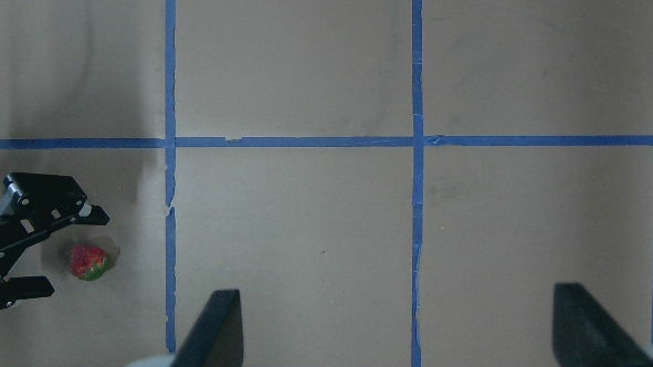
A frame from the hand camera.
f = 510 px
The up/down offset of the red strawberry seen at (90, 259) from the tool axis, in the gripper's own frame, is 11.3 cm down.
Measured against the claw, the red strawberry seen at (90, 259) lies left.
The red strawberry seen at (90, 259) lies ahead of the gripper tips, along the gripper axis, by 31.3 cm.
